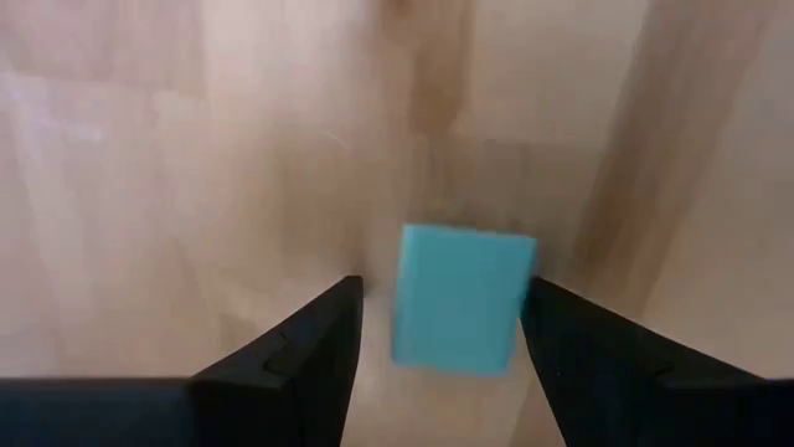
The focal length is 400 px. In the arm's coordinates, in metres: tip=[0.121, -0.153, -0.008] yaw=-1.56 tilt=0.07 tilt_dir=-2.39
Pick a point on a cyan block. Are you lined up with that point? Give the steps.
Cyan block: pixel (464, 266)
Where the gripper would land: (437, 298)
Offset right in the picture: about 0.004 m
Offset up in the picture: about 0.014 m
Picture right, in the arm's axes = (cos(yaw), sin(yaw)) = (cos(-1.56), sin(-1.56)) = (0.011, -1.000)
Picture up, in the arm's axes = (-sin(yaw), cos(yaw)) = (1.000, 0.011)
Move = offset right * picture right + offset up * picture up = 0.004 * (0.011, -1.000) + 0.014 * (1.000, 0.011) = (0.014, -0.004) m
Goal = tip + move = (0.121, -0.153) + (0.014, -0.004) = (0.135, -0.157) m
Length of the move = sqrt(0.014^2 + (-0.004)^2) = 0.015 m
Lined up (within 0.02 m)? 0.015 < 0.02, so yes
